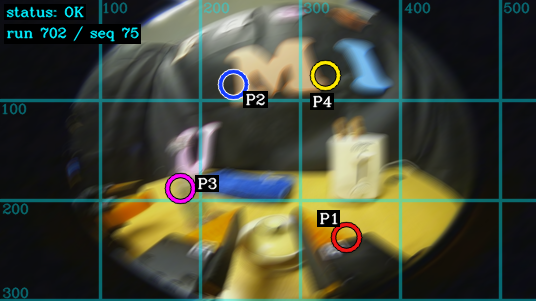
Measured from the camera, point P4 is 43 centimetres away.
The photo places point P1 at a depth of 7 centimetres.
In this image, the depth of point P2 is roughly 56 centimetres.
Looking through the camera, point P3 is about 21 centimetres away.
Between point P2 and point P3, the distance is 55 centimetres.
